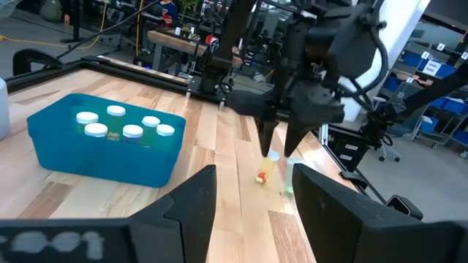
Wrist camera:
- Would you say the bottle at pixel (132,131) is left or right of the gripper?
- Left
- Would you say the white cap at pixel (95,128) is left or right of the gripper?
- Left
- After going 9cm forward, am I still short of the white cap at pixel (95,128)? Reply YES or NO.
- YES
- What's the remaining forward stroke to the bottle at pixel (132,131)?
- About 8.7in
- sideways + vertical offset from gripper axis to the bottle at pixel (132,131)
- Left 6.2in and down 2.2in
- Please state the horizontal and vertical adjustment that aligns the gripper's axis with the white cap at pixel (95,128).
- Left 7.8in and down 1.8in
